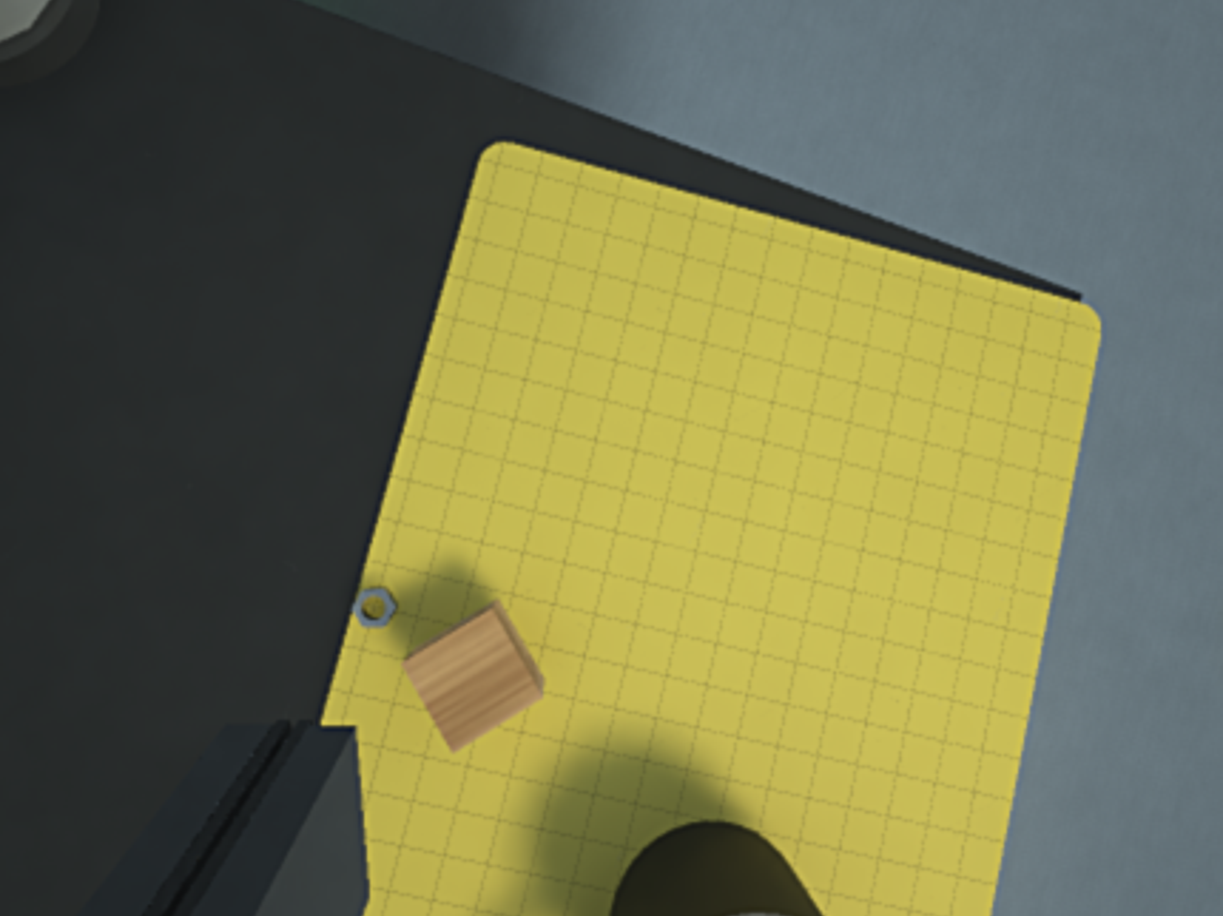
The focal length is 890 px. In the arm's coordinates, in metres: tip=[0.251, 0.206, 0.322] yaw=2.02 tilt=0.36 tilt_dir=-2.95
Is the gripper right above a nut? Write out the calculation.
Nut: pixel (362, 613)
Where the gripper would land: (499, 569)
Error right in the picture ~ -0.057 m
Error up in the picture ~ -0.018 m
Picture right, in the arm's axes = (cos(yaw), sin(yaw)) = (cos(2.02), sin(2.02)) = (-0.434, 0.901)
Picture up, in the arm's axes = (-sin(yaw), cos(yaw)) = (-0.901, -0.434)
Move = error right * picture right + error up * picture up = -0.057 * (-0.434, 0.901) + (-0.018) * (-0.901, -0.434) = (0.041, -0.044) m
Goal = tip + move = (0.251, 0.206) + (0.041, -0.044) = (0.292, 0.162) m
Length of the move = sqrt(0.041**2 + (-0.044)**2) = 0.060 m
Lined up (within 0.02 m)? 0.060 >= 0.02, so no
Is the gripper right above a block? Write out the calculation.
Block: pixel (473, 675)
Where the gripper would land: (499, 569)
Error right in the picture ~ -0.007 m
Error up in the picture ~ -0.039 m
Picture right, in the arm's axes = (cos(yaw), sin(yaw)) = (cos(2.02), sin(2.02)) = (-0.434, 0.901)
Picture up, in the arm's axes = (-sin(yaw), cos(yaw)) = (-0.901, -0.434)
Move = error right * picture right + error up * picture up = -0.007 * (-0.434, 0.901) + (-0.039) * (-0.901, -0.434) = (0.038, 0.011) m
Goal = tip + move = (0.251, 0.206) + (0.038, 0.011) = (0.289, 0.217) m
Length of the move = sqrt(0.038**2 + 0.011**2) = 0.040 m
Lined up (within 0.02 m)? 0.040 >= 0.02, so no
